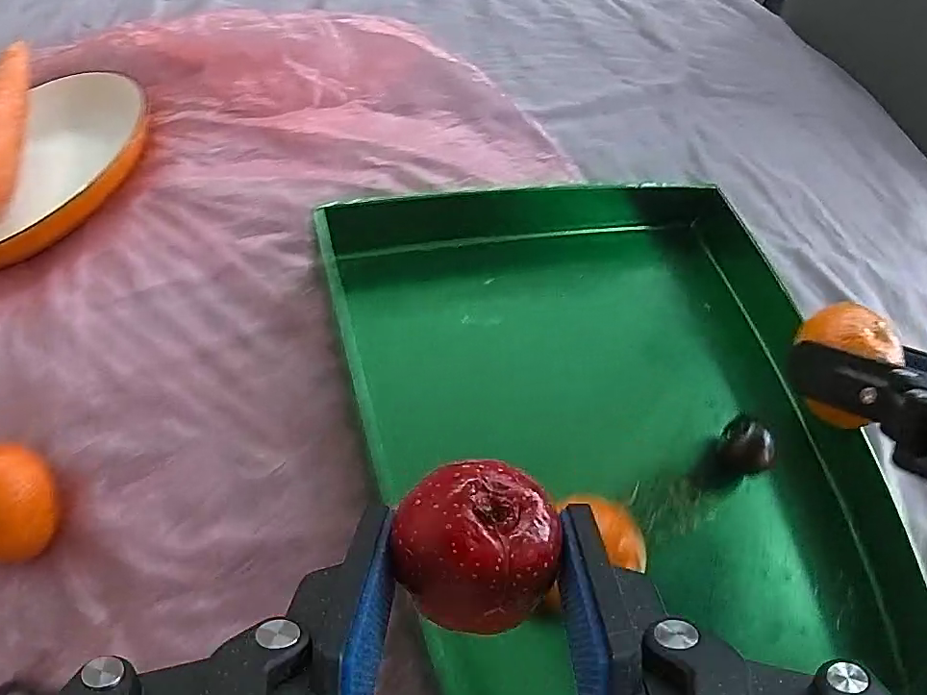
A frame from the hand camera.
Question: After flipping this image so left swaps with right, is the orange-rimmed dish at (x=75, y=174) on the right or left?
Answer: right

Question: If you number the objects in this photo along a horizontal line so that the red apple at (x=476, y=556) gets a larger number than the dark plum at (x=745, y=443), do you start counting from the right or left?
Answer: right

